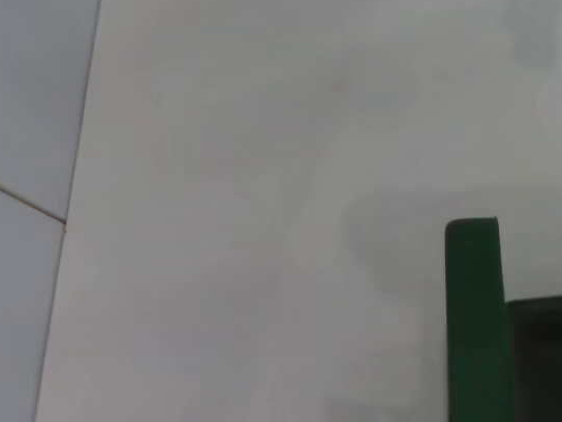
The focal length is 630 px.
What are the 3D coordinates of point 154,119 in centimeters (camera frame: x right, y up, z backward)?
(-8.8, 6.3, -43.3)

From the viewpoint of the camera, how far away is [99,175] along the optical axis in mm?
435

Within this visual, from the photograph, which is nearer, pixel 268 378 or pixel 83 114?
pixel 268 378

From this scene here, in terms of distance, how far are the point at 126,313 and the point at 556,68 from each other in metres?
0.26

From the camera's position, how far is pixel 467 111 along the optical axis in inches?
12.29

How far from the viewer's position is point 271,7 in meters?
0.42

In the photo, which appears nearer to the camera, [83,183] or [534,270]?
[534,270]

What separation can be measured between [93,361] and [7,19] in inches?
9.45

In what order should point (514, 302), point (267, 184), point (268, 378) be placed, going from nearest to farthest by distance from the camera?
point (514, 302)
point (268, 378)
point (267, 184)

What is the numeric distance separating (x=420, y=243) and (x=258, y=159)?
0.383ft

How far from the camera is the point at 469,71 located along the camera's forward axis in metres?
0.32

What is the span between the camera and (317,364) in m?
0.29

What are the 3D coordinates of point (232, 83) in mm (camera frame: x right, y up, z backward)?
(-31, 83, -409)

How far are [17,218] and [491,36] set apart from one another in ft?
0.97

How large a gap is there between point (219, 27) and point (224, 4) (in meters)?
0.02

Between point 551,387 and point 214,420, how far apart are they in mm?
154

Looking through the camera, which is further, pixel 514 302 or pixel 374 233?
pixel 374 233

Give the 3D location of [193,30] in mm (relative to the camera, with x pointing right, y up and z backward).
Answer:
(-63, 130, -454)

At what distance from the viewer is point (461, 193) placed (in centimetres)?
29.5

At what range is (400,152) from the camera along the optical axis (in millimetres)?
321

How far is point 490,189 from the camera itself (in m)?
0.29

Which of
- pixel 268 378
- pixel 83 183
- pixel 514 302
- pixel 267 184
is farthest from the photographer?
pixel 83 183

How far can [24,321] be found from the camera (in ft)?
1.25
